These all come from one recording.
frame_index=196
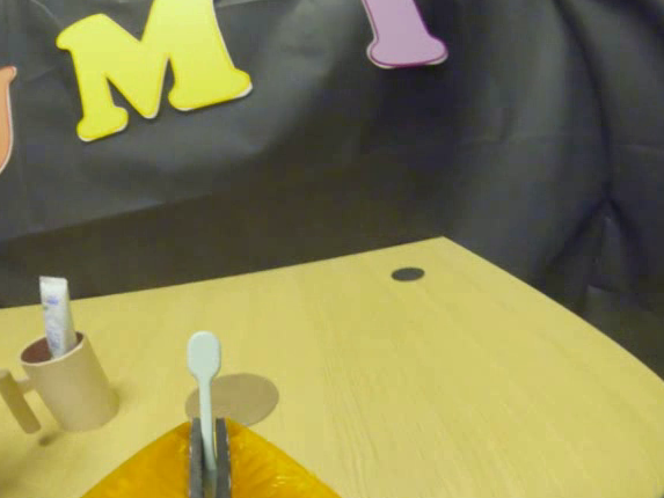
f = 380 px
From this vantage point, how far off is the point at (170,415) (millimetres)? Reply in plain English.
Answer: I'd estimate 283 mm.
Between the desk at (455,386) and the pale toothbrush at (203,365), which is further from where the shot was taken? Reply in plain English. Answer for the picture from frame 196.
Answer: The desk is further.
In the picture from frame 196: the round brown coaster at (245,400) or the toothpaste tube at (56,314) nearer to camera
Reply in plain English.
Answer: The toothpaste tube, by the look of it.
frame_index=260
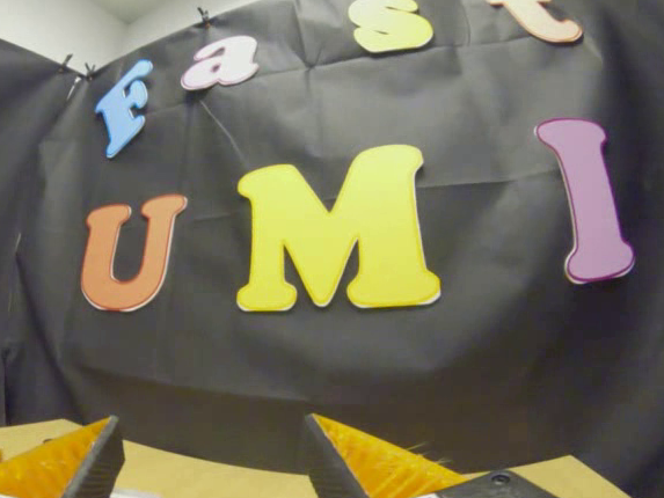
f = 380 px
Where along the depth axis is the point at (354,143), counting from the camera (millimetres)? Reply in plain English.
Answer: That's 689 mm.
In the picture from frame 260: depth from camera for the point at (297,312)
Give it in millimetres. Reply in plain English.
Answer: The camera is 616 mm from the point at (297,312).
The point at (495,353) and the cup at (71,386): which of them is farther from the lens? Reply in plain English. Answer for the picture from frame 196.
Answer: My answer is the point at (495,353).
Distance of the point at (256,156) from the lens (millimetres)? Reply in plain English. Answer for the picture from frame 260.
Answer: 746 mm from the camera.
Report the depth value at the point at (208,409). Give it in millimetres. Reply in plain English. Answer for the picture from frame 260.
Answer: That's 584 mm.
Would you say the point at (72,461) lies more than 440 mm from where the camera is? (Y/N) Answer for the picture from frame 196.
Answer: N.
